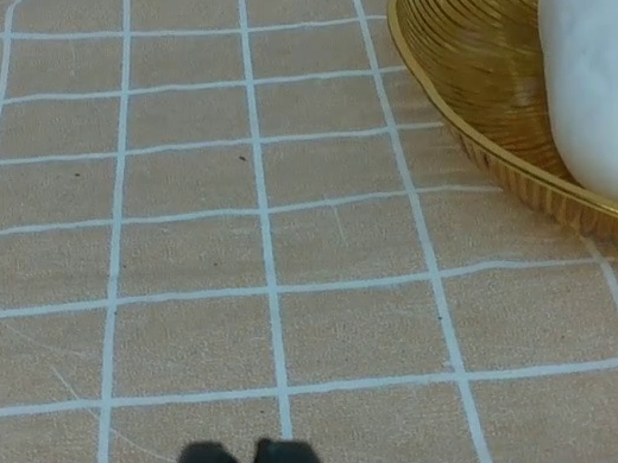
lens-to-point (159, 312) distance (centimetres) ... 31.0
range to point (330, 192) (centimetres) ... 35.0
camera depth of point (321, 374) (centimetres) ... 29.0
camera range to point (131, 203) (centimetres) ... 34.8
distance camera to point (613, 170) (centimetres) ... 30.8
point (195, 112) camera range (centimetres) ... 38.7
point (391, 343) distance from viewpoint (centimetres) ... 29.8
